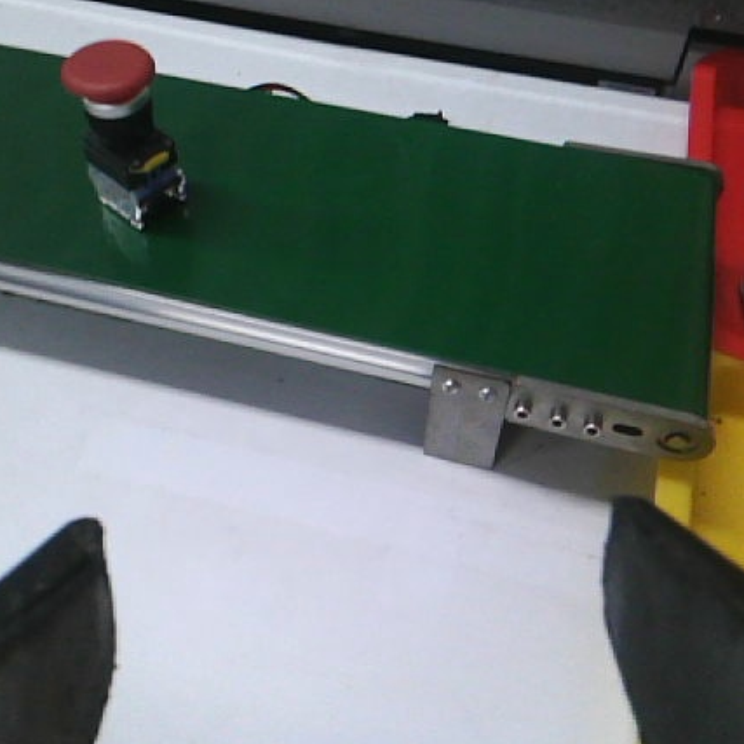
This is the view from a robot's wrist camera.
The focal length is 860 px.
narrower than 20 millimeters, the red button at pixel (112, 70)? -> no
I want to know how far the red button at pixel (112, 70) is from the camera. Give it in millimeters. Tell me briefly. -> 356 millimeters, roughly.
